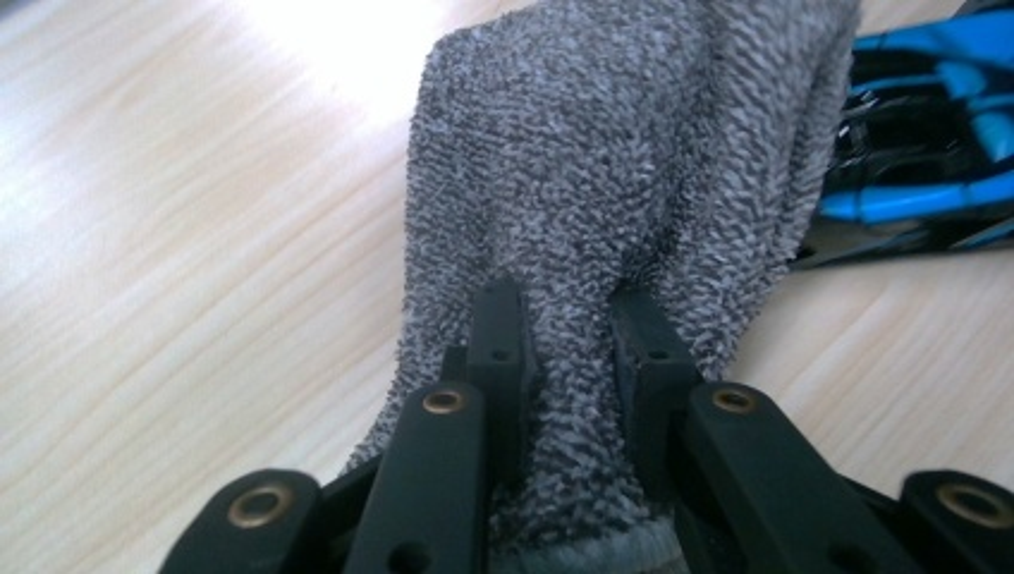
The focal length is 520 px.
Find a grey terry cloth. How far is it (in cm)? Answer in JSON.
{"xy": [622, 156], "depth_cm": 9.8}
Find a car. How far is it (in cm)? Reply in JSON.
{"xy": [921, 144], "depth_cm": 13.2}
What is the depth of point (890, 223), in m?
0.130
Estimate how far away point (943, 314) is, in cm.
13.8
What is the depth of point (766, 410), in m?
0.069
